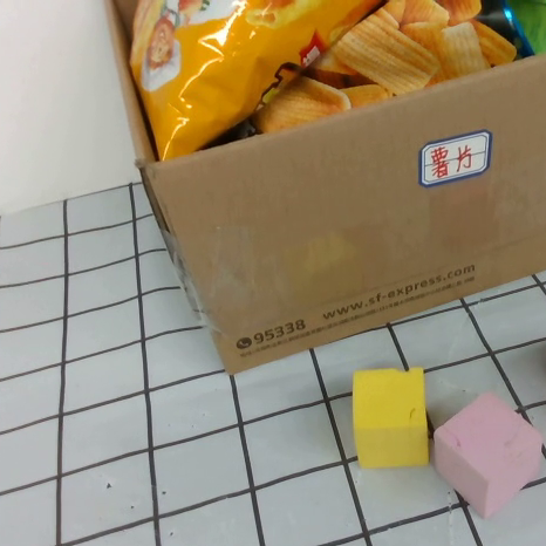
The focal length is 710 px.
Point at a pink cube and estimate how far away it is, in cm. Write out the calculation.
Location: (489, 456)
Edge pixels: (452, 486), (522, 417)
Apparent size = sqrt((522 - 452)**2 + (486 - 417)**2) = 98 px
Actual size ~ 4.9 cm
Depth = focal length * actual size / apparent size = 710 * 4.9 / 98 = 35.5 cm
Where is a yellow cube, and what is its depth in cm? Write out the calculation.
Location: (389, 421)
Edge pixels: (386, 369), (393, 466)
Apparent size = sqrt((393 - 386)**2 + (466 - 369)**2) = 97 px
Actual size ~ 4.9 cm
Depth = focal length * actual size / apparent size = 710 * 4.9 / 97 = 35.9 cm
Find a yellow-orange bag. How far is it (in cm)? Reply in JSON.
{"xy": [207, 57], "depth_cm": 33.1}
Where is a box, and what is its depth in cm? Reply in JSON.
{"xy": [316, 233], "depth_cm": 35.5}
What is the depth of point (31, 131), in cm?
51.0
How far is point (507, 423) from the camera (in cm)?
33.4
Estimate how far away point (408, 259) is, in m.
0.395
